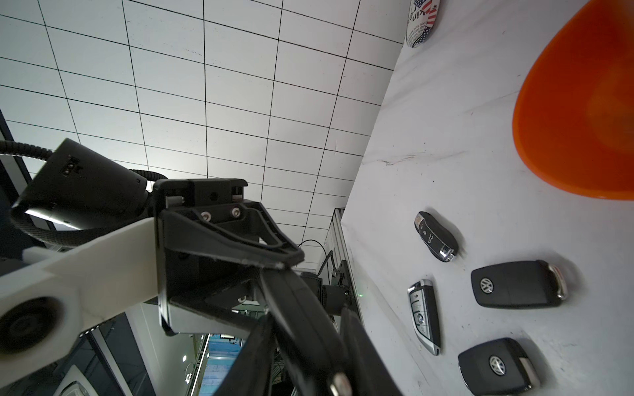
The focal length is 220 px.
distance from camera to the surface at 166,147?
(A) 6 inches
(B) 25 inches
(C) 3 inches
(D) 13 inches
(B)
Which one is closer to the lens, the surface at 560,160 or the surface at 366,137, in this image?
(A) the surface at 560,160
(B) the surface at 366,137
(A)
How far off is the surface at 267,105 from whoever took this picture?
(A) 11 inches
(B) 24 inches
(B)
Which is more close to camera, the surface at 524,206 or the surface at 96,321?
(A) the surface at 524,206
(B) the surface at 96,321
(B)
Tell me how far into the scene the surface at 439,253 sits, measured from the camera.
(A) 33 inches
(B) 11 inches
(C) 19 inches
(B)
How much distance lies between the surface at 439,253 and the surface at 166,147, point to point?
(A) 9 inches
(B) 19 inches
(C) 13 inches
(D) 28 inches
(D)
